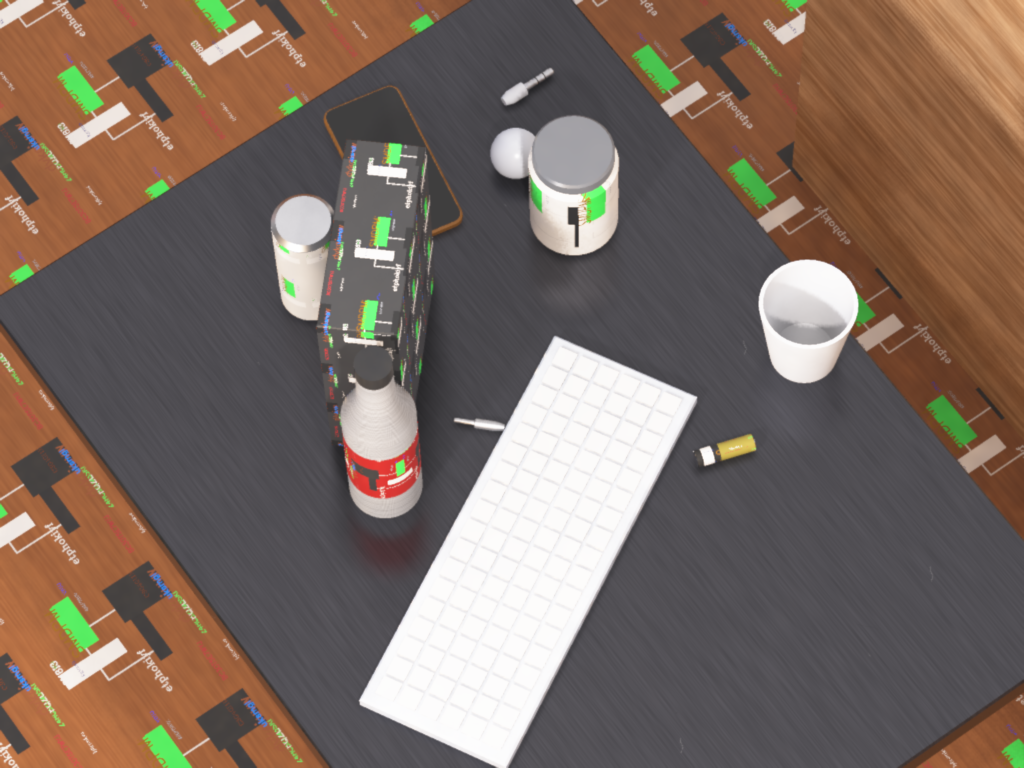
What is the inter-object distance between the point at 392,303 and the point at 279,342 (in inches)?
10.13

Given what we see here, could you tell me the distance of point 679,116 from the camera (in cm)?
454.9

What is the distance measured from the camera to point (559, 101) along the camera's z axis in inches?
145.49

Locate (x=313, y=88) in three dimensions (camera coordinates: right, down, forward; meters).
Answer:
(-0.210, -0.312, 4.571)

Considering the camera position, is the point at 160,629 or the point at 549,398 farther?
the point at 160,629

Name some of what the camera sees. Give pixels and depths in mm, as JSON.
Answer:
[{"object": "battery", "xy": [724, 450], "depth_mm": 3539}, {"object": "plug", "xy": [524, 88], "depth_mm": 3688}]

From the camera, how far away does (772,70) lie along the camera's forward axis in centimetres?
457.1

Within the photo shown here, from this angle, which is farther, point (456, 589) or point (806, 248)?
point (806, 248)

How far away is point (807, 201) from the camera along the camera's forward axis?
4.504 m

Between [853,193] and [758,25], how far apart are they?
0.278m

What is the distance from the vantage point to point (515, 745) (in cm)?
343.4

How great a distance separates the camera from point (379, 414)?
3.382 m

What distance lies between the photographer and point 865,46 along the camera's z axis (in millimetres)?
4146

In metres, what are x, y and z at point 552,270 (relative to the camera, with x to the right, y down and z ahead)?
(0.034, -0.095, 3.627)

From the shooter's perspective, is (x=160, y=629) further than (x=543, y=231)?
Yes

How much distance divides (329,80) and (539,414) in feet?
3.611

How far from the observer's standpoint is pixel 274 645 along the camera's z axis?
11.442 feet

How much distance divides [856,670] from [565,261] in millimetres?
436
